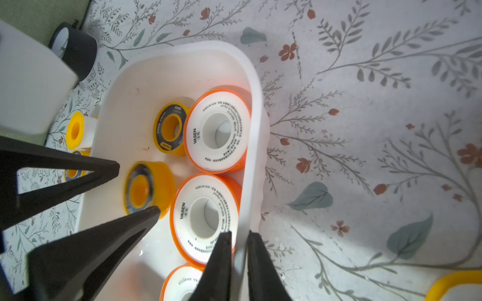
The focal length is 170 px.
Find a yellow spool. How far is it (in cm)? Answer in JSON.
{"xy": [171, 116], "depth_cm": 18.5}
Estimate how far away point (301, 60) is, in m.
0.154
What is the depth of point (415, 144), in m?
0.114
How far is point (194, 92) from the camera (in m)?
0.182
